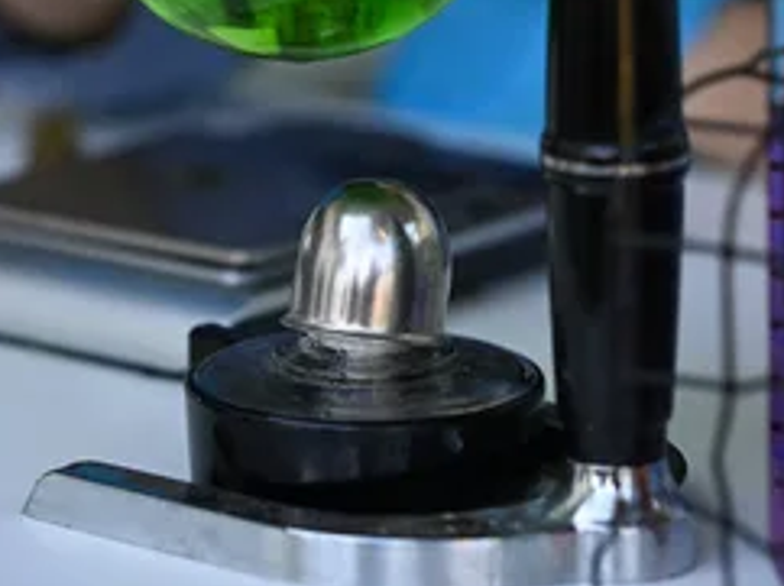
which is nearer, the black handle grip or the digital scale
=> black handle grip
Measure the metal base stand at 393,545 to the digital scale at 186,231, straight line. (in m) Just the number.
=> 0.215
